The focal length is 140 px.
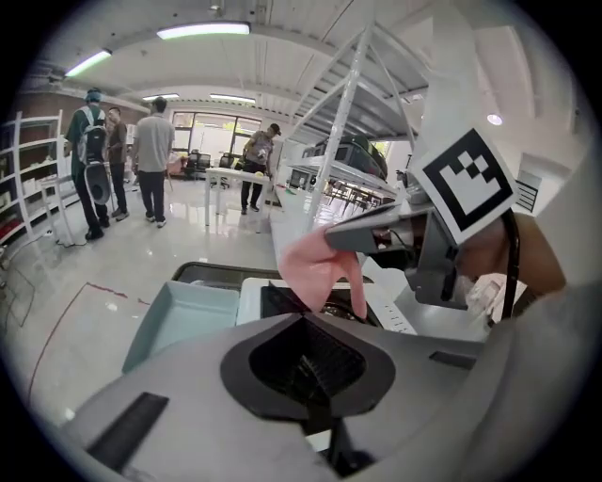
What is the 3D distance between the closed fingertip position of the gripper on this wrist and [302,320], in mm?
16

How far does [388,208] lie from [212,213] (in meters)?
2.579

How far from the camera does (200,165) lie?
11.969ft

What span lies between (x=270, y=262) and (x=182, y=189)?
3.226 metres

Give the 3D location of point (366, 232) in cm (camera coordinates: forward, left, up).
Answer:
(12.9, -6.3, 0.9)

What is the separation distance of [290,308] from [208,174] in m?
1.925

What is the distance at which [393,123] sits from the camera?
2.100ft

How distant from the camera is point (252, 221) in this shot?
2228 mm

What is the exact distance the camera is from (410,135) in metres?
0.556

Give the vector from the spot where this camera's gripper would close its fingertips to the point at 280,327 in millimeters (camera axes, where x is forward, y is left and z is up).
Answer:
(-27, 21, -2)

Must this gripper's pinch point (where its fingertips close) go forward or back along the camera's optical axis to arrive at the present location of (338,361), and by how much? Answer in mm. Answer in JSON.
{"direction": "back", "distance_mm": 43}

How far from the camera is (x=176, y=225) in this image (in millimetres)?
1540

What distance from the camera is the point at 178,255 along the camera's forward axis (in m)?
1.142

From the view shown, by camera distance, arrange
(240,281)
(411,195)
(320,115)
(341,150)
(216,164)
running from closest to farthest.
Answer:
(411,195), (240,281), (341,150), (320,115), (216,164)

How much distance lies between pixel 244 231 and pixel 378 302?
1.910 m

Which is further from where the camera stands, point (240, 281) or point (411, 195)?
point (240, 281)

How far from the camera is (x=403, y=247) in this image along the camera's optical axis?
11.6 cm

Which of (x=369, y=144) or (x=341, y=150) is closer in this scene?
(x=369, y=144)

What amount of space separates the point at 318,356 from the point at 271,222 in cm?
206.1

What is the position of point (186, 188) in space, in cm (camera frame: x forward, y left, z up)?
(289.7, 287.4, 133.2)

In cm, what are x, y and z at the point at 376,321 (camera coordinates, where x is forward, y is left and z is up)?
(22.9, -14.4, -15.1)

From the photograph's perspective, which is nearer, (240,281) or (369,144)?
(240,281)

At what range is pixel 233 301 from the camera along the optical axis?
253mm

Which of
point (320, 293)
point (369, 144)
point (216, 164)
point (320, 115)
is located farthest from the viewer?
point (216, 164)

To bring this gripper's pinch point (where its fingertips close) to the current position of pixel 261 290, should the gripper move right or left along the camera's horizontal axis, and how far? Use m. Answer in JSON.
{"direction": "left", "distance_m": 0.074}

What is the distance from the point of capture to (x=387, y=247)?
12.5 cm

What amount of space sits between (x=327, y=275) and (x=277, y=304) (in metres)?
0.096
